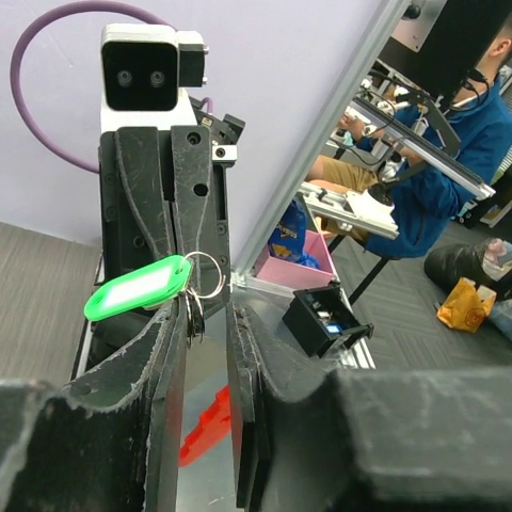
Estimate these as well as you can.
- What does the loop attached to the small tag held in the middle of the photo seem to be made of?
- The loop seems to be made of metal.
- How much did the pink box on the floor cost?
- Can't tell from the photo
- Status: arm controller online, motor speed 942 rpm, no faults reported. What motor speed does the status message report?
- The reported motor speed is 942 rpm.
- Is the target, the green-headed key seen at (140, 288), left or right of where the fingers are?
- Should be left.
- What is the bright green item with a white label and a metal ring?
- A key tag
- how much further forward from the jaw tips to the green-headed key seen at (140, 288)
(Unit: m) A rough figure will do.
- I'd say 0.01 m.
